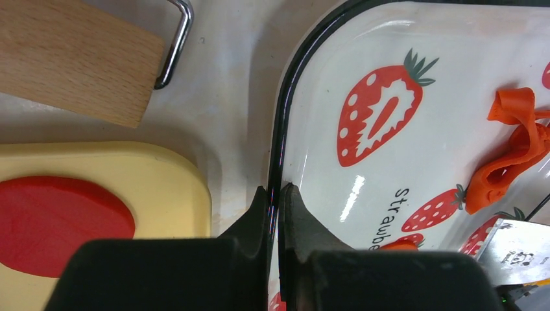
How far would my fingertips travel in a straight line to get to the red disc near x=59, y=212, in cm? A rough figure will do. Spell it out.

Ten centimetres.

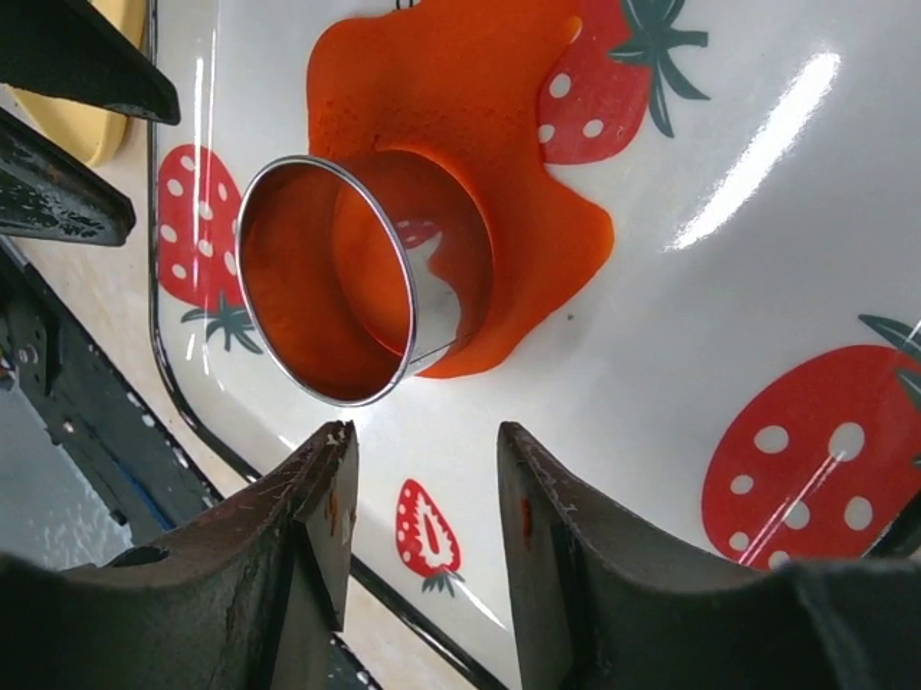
How far would my fingertips travel in a straight line to get to the yellow board near x=82, y=128, in cm? A rough figure will do. Spell it out.

Twenty-five centimetres.

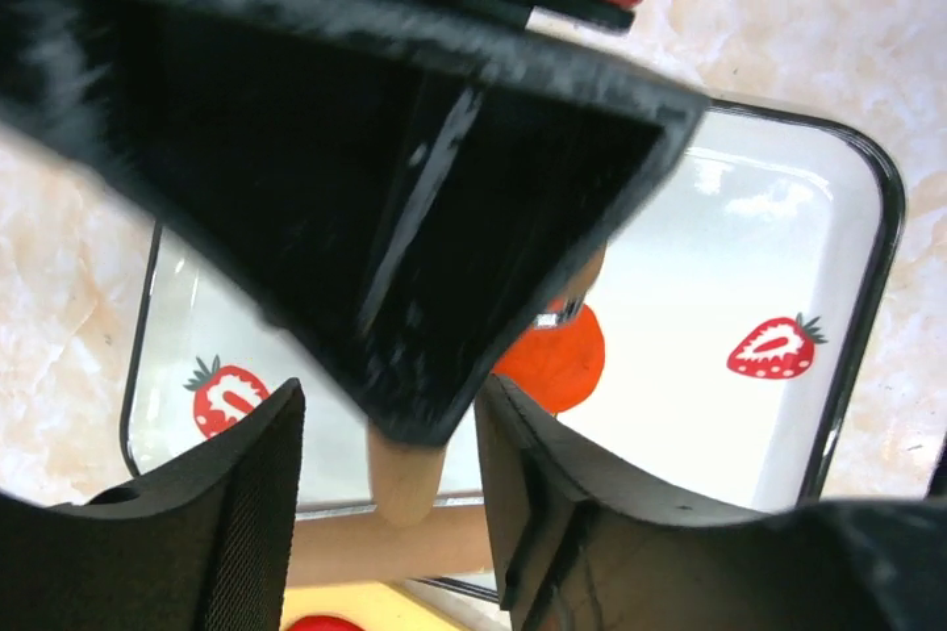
How far would my fingertips travel in a straight line to get to the tray near x=759, y=243, in cm? A rough figure will do. Spell it out.

Twenty-three centimetres.

